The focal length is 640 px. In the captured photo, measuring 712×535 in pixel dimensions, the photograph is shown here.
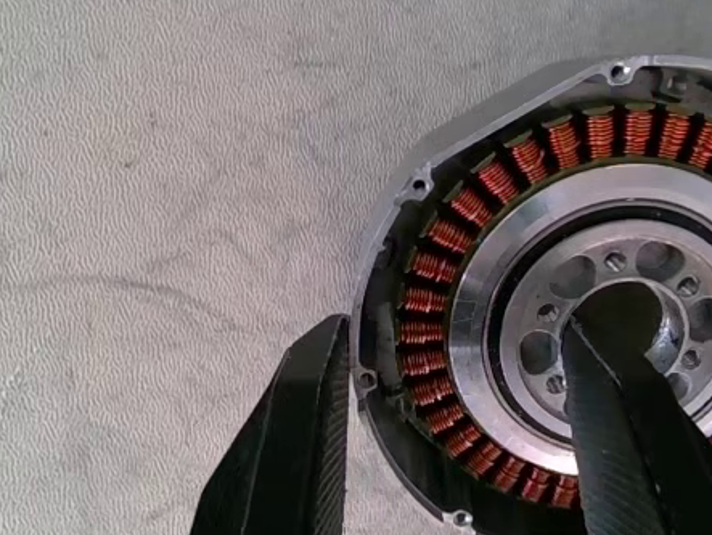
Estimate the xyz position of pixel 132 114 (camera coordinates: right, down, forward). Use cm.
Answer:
(-4.4, -3.0, 12.5)

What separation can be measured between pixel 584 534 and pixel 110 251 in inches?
4.04

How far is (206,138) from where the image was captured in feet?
0.412

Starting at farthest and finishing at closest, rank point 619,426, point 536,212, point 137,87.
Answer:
1. point 137,87
2. point 536,212
3. point 619,426

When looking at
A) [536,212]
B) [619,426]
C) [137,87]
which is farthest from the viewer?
[137,87]

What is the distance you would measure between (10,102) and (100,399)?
0.200ft

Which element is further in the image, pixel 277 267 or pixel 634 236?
pixel 277 267

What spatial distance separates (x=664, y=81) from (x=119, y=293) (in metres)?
0.107

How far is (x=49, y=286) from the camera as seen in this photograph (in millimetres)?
128

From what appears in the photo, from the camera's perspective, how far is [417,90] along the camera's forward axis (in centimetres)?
12.6

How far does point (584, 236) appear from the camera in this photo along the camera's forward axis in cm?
9.5

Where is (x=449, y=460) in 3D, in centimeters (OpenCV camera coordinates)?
(1.6, 3.3, 10.9)

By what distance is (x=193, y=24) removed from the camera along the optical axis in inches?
4.81

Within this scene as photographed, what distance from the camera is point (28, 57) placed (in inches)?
4.83

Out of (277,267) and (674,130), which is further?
(277,267)

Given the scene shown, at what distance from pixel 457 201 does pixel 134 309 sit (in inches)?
2.80

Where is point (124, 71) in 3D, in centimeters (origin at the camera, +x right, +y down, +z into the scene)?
(-4.5, -3.8, 12.3)

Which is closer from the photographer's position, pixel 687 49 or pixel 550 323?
pixel 550 323

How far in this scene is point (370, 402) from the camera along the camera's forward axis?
104mm

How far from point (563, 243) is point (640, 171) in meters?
0.016

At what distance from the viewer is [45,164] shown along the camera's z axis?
125 mm

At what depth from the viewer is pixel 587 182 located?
0.305 ft

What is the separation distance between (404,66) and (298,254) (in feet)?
0.142
